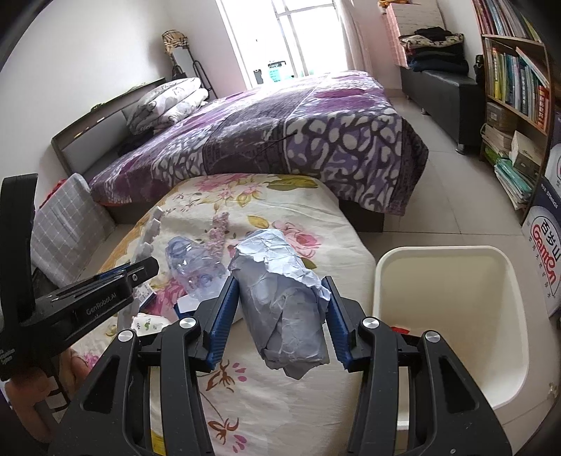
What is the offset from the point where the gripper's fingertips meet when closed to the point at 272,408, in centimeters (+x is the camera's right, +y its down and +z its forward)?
(-1.0, 14.5, 3.5)

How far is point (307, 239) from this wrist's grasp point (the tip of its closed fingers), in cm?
21.2

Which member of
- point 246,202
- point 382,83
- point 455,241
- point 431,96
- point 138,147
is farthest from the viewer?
point 382,83

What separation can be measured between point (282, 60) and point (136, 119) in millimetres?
1748

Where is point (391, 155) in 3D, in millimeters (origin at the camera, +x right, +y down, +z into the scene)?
(236, -158, 399)

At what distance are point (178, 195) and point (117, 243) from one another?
0.883 meters

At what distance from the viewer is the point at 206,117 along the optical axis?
104.9 centimetres

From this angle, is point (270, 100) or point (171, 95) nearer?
point (270, 100)

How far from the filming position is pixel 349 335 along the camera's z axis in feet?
0.233

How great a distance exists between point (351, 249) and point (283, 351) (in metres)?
0.231

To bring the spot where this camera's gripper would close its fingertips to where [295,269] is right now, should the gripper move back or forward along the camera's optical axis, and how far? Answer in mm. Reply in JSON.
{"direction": "back", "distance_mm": 23}

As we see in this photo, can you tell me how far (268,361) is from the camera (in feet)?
0.303

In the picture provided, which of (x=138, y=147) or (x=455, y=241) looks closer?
(x=455, y=241)

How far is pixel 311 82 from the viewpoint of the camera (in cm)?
102.0

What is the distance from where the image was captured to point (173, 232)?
432 millimetres

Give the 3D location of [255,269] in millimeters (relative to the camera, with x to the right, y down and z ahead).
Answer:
(-13, 20, 111)

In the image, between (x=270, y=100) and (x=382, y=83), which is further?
(x=382, y=83)

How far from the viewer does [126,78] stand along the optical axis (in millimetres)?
1362

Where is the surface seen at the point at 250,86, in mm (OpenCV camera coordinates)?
(-371, -1771, 2230)

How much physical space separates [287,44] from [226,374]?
8.959ft

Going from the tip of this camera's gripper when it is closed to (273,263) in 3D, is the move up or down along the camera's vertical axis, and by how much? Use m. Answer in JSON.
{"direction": "up", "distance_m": 0.019}

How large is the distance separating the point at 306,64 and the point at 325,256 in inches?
98.96

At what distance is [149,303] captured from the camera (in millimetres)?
303

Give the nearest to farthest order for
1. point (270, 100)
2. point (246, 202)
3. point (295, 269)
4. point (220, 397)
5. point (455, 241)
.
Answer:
point (295, 269) → point (220, 397) → point (246, 202) → point (455, 241) → point (270, 100)

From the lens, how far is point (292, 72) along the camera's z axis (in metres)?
2.019

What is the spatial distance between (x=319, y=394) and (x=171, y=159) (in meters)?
0.756

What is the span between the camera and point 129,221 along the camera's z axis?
1114mm
